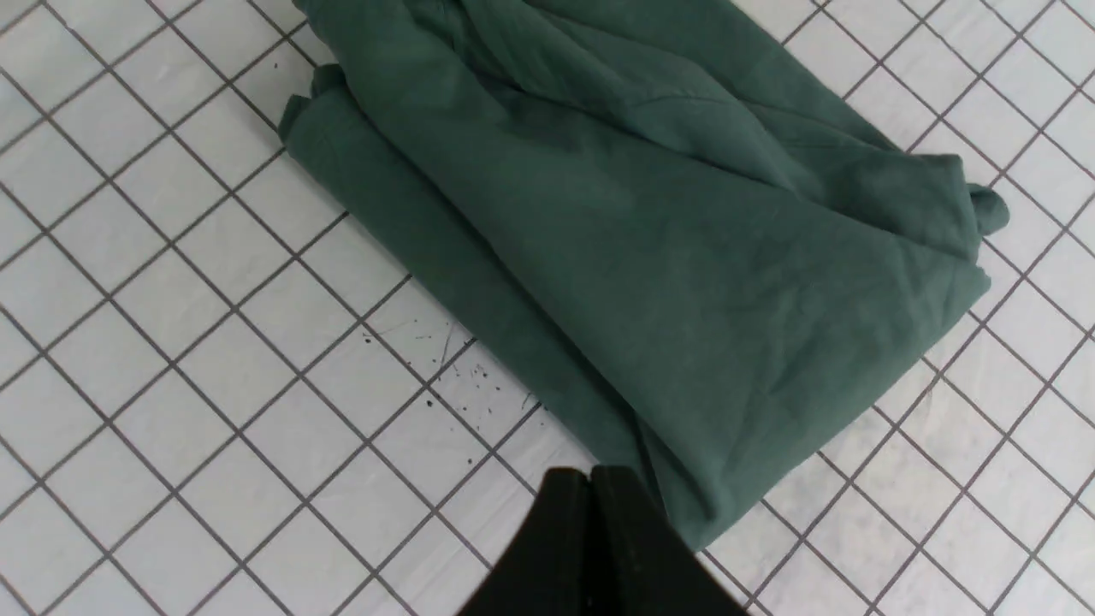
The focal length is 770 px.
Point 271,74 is 0 millimeters above the work surface.
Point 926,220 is 36 millimeters above the work surface.
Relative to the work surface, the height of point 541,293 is 50 millimeters.
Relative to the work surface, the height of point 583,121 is 37 millimeters.
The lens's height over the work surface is 400 millimeters.
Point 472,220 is 50 millimeters above the work surface.
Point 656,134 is 39 millimeters above the work surface.
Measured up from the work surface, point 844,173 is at 21 millimeters.
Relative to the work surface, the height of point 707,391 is 41 millimeters.
